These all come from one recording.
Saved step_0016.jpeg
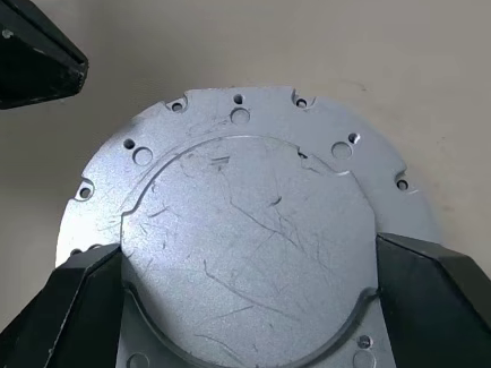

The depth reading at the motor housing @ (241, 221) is 9.6 centimeters.
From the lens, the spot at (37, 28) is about 8.9 centimeters away.
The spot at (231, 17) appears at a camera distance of 14.9 centimeters.
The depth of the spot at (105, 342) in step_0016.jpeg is 7.9 centimeters.
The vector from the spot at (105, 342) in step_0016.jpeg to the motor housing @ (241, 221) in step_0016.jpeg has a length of 3.7 centimeters.
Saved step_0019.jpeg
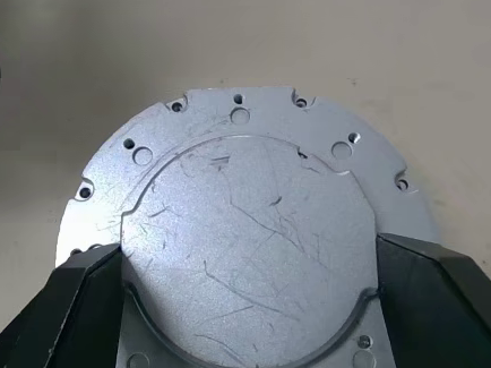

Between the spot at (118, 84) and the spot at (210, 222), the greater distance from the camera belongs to the spot at (118, 84).
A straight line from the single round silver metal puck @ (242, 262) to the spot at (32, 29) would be 10.3 centimeters long.
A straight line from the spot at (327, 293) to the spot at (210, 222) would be 2.9 centimeters long.
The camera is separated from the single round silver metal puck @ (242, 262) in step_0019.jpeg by 9.5 centimeters.
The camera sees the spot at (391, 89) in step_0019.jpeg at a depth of 14.4 centimeters.
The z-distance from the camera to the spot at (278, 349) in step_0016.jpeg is 9.0 centimeters.
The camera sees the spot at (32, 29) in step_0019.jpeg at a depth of 13.7 centimeters.
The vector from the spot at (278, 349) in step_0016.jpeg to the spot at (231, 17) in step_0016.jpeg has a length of 10.7 centimeters.
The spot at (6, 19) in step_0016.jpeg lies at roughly 8.3 centimeters from the camera.
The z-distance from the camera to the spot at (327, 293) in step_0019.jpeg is 9.5 centimeters.
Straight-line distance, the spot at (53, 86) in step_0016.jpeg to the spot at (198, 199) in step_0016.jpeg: 3.9 centimeters.
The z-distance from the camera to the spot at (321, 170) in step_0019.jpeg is 10.3 centimeters.
